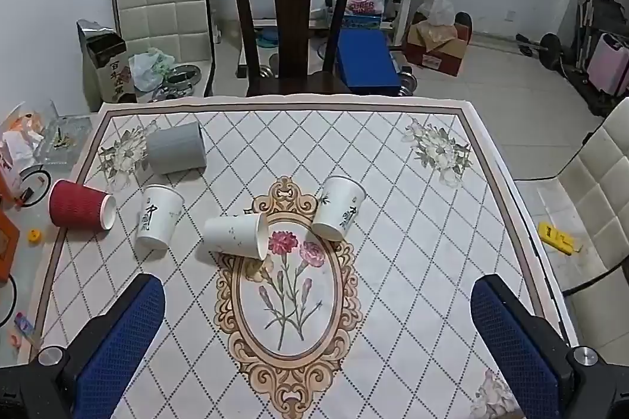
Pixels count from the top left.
<question>How much is the distance from the gray cup @ (173,150) to the white paper cup @ (342,195)?</question>
<answer>12.1 inches</answer>
<question>what depth is the white paper cup @ (342,195) at</question>
<answer>22.8 inches</answer>
<question>Quick one: depth of the red paper cup @ (77,207)?</question>
<answer>20.7 inches</answer>
<question>What does the white paper cup @ (342,195) measure lengthwise?</question>
<answer>4.1 inches</answer>
<question>The gray cup @ (173,150) — depth?</question>
<answer>24.4 inches</answer>
<question>How wide does the white paper cup @ (342,195) measure?</question>
<answer>2.5 inches</answer>
